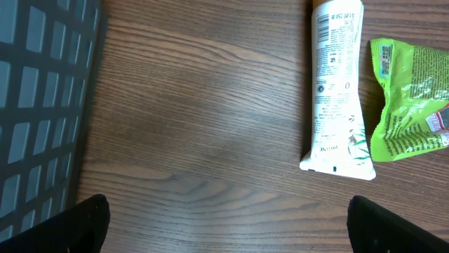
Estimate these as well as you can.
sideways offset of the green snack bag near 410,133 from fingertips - 211 millimetres right.
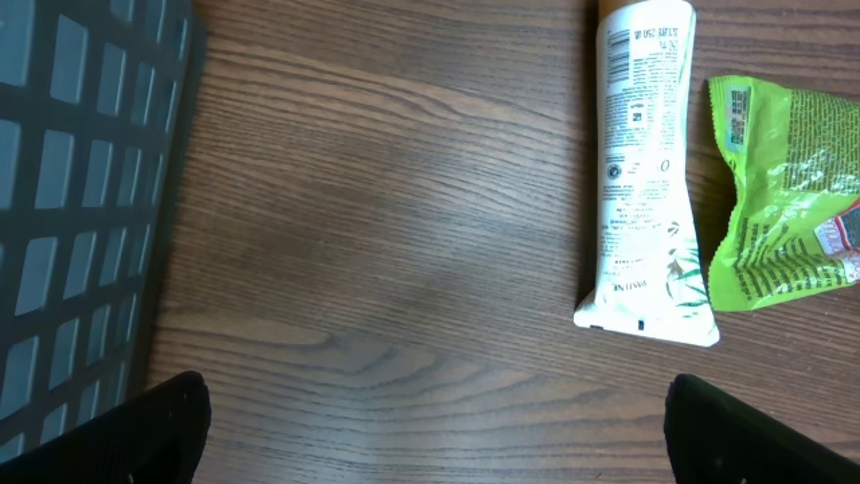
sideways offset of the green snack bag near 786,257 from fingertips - 211 millimetres right.
